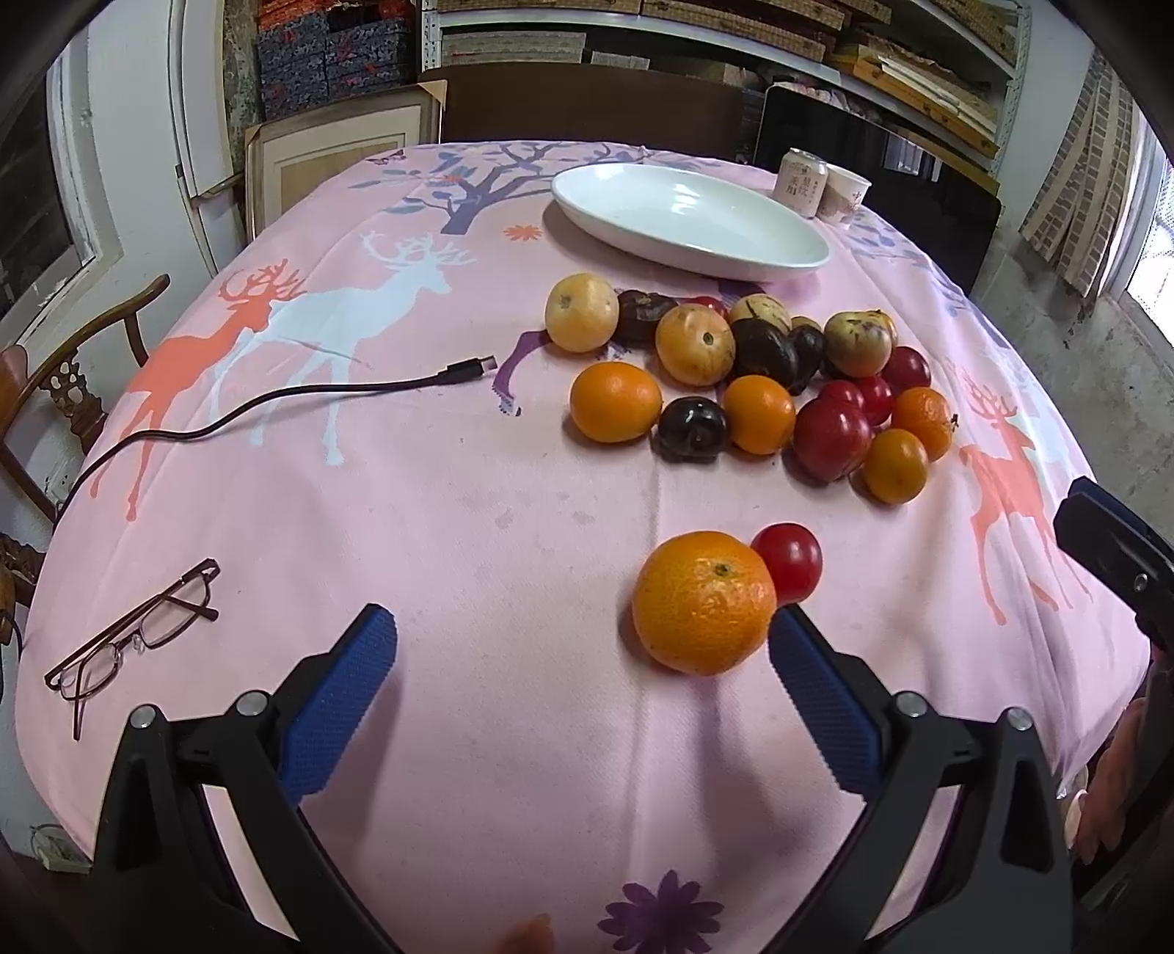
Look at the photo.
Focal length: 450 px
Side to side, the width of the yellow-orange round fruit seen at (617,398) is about 4.0 cm.
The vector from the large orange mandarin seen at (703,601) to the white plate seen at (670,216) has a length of 38.8 cm.
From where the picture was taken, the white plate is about 37.5 cm away.
